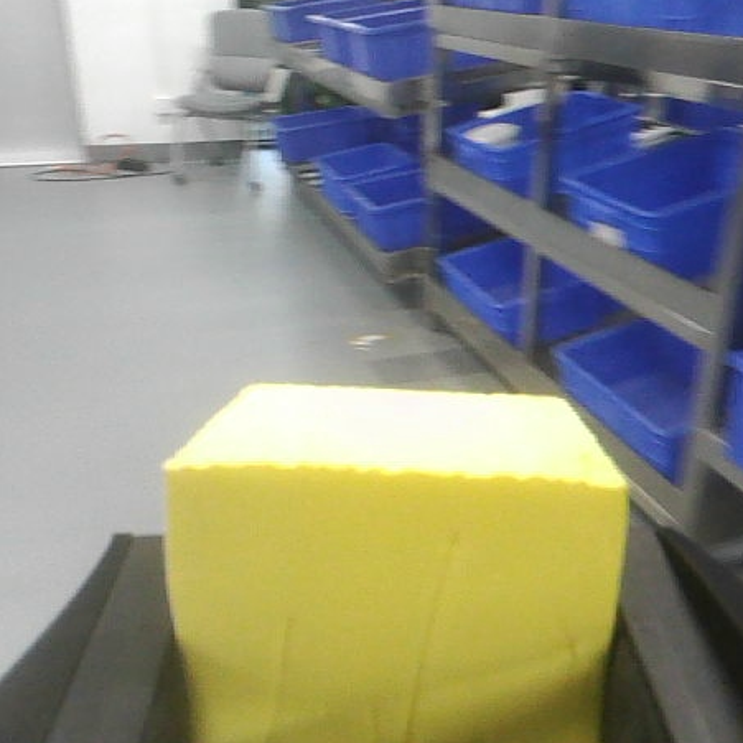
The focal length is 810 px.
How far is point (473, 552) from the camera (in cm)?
8.7
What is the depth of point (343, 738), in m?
0.092
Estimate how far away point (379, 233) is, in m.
2.751
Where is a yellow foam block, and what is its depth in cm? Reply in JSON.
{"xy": [394, 592], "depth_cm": 8.7}
